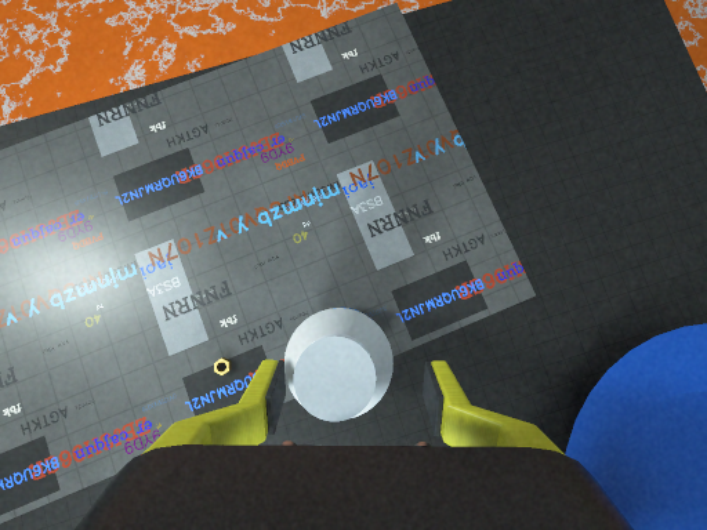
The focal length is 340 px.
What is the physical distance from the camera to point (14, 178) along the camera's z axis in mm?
245

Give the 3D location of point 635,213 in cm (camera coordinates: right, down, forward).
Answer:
(20.3, -3.7, 24.3)

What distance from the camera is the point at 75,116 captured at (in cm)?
25.2

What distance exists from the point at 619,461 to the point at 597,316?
0.305 feet

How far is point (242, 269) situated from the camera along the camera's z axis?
0.237 metres

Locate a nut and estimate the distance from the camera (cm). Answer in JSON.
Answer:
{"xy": [217, 366], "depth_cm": 22.6}

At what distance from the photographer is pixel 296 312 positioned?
0.234m

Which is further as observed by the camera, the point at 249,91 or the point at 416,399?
the point at 249,91

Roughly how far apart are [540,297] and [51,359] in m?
0.338

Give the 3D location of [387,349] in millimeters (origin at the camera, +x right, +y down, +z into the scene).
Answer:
(15, 38, 153)

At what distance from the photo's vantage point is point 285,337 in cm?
23.2

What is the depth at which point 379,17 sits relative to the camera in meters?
0.261

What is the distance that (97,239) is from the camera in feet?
0.787

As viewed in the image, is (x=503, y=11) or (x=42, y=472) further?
(x=503, y=11)

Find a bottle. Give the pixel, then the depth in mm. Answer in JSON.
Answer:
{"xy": [339, 363], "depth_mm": 123}

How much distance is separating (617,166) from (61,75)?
1.340m

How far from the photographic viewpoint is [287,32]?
3.227 ft

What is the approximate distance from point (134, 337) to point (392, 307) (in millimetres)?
178
